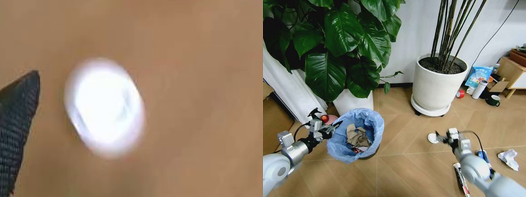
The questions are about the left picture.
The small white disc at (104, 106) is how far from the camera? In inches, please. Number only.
15.1

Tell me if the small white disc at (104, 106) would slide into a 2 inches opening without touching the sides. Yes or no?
no

